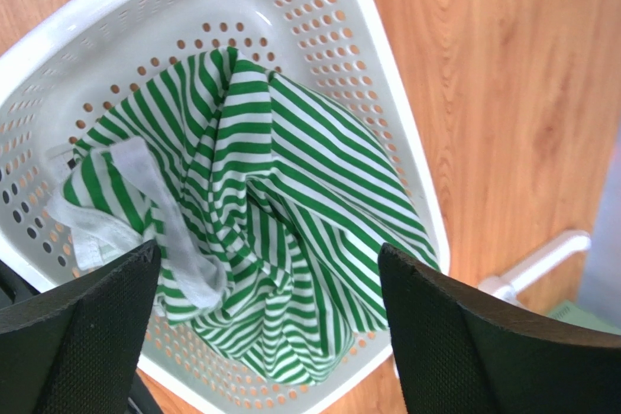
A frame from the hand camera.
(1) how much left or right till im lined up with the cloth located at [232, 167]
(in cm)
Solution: 1.9 cm to the left
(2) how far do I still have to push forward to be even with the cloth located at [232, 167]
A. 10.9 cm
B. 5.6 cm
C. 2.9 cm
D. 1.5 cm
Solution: B.
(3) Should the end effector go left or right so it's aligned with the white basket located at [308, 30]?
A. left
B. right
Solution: B.
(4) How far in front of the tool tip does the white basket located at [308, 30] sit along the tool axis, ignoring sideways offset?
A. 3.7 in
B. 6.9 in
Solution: B.
